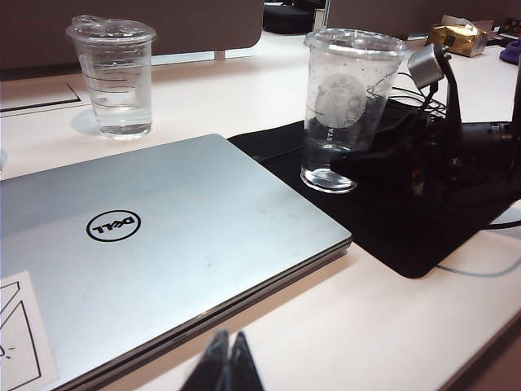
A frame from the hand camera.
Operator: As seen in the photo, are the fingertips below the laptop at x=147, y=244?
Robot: Yes.
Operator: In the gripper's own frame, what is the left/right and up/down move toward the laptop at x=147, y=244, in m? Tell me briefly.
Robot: Go 0.084m to the left and 0.091m down.
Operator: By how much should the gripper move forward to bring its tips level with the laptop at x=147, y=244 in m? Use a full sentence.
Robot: Along the gripper's pointing direction, the laptop at x=147, y=244 lies ahead of the fingertips by 0.165m.
